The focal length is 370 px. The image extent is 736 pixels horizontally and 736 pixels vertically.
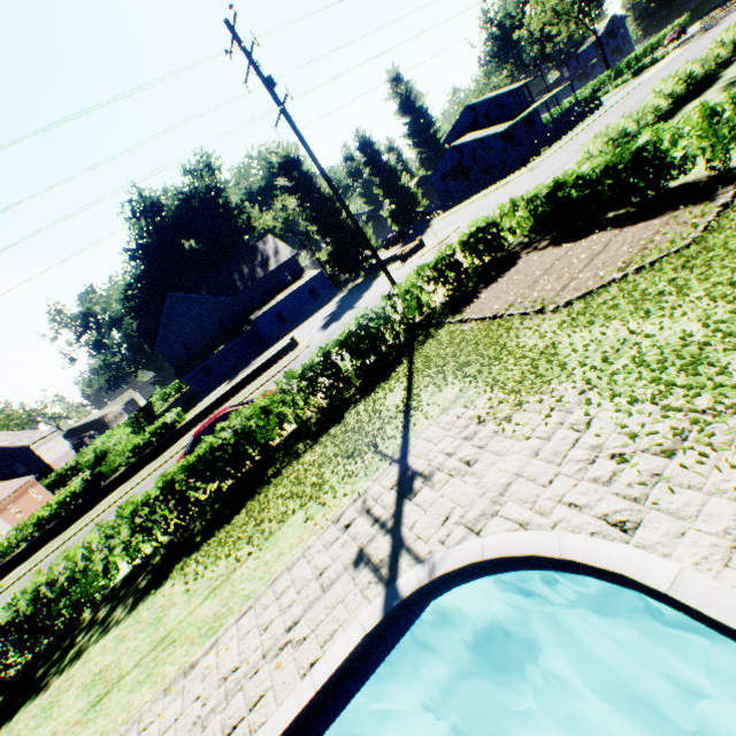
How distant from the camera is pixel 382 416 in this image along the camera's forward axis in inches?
381

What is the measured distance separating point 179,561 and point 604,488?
10005mm

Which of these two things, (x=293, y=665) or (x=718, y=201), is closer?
(x=293, y=665)

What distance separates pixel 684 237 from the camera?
8164 mm

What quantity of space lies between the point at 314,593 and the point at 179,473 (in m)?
6.60

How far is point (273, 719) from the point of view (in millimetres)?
4480

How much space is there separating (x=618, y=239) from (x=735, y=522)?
9.04 meters

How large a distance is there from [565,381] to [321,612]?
5481 millimetres

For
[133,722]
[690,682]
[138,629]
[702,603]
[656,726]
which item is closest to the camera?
[702,603]

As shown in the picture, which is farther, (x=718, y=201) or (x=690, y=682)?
(x=718, y=201)

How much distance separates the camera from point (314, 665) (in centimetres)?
480

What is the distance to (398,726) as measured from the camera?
5.02 m

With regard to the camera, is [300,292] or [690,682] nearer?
[690,682]

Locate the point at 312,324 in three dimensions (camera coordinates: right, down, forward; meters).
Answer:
(-5.34, -4.13, 35.25)

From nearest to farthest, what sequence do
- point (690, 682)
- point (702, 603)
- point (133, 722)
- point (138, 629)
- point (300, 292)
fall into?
point (702, 603)
point (690, 682)
point (133, 722)
point (138, 629)
point (300, 292)

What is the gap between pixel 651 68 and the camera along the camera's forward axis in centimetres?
4684

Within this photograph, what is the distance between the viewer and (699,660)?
3748 millimetres

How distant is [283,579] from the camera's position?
6.62m

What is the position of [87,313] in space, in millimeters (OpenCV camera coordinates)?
(-55834, -10892, 73375)

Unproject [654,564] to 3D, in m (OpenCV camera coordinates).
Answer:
(2.73, 1.86, 3.50)

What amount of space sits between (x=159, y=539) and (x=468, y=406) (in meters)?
10.2

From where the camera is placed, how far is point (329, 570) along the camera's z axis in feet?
20.0

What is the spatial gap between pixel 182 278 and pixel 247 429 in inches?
2069
